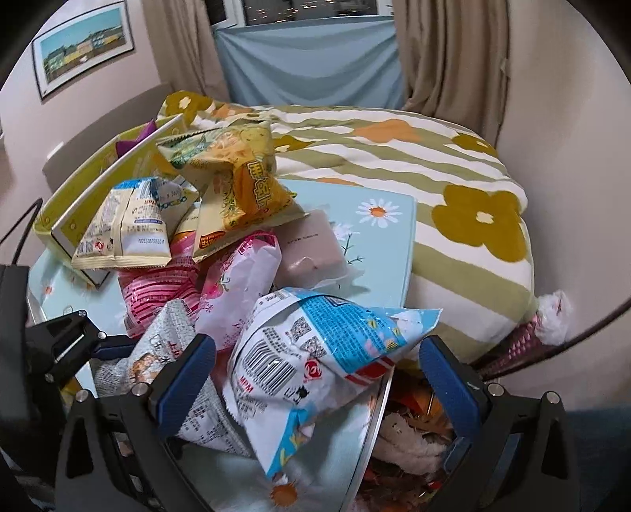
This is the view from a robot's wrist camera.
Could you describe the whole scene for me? A gripper with dark blue pads reaches toward a pile of crumpled snack-style packets on a light blue surface decorated with daisies. Behind it is a bed with striped, flower-patterned bedding, beside a window with beige curtains and a blue cloth. More wrappers are gathered below the surface on the right.
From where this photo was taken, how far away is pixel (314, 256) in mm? 208
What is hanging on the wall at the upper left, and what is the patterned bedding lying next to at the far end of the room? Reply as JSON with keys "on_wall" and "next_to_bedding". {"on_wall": "a framed landscape picture", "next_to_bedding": "a window with curtains"}
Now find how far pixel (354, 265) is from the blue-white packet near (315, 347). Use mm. 136
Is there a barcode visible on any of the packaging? Yes, a barcode is visible on one of the packets in front.
